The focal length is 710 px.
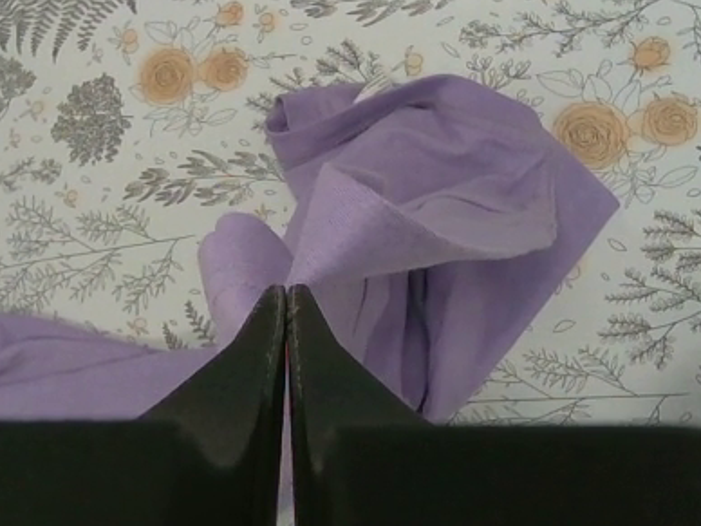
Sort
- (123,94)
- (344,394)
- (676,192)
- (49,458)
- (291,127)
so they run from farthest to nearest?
(123,94), (291,127), (676,192), (344,394), (49,458)

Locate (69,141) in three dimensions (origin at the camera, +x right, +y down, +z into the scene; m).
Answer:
(-0.189, -0.081, 0.458)

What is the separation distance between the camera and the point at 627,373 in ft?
1.229

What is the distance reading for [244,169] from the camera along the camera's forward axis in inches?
16.95

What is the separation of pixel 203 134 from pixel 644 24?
0.264 meters

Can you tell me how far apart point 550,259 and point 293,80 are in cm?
18.5

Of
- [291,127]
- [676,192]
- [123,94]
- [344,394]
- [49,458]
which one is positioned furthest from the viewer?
[123,94]

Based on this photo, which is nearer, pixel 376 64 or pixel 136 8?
pixel 376 64

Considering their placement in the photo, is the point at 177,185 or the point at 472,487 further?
the point at 177,185

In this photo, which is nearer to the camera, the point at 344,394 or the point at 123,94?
the point at 344,394

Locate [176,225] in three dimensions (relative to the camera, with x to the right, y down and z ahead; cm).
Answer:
(-10.9, -2.4, 43.4)

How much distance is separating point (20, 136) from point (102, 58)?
0.256ft

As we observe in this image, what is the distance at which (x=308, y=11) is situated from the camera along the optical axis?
437 millimetres

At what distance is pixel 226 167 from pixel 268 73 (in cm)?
6.5

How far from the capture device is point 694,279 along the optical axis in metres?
0.374

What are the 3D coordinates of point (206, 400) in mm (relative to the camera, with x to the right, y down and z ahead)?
(-18, 17, 88)

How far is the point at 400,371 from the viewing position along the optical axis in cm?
37.4

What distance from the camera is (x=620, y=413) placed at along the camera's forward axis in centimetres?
37.3

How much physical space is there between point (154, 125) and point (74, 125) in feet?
0.195

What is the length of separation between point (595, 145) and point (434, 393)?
6.28 inches

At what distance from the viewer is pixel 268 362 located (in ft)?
0.337

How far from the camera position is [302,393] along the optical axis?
0.091 metres

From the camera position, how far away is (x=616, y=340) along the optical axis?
378 millimetres
